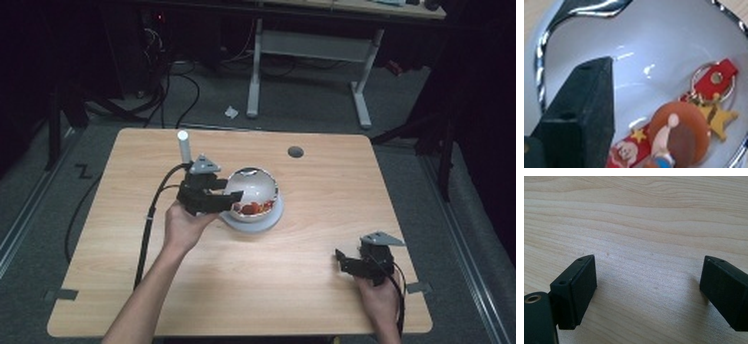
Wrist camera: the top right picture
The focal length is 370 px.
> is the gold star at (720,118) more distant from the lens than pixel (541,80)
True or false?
True.
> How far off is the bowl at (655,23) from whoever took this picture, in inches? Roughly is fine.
9 inches, roughly.
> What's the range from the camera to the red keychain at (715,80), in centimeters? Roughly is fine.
It's roughly 24 centimeters from the lens.
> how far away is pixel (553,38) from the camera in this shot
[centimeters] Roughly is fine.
Roughly 17 centimeters from the viewpoint.
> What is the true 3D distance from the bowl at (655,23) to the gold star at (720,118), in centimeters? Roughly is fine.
Somewhere around 7 centimeters.
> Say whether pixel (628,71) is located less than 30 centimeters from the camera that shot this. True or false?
True.
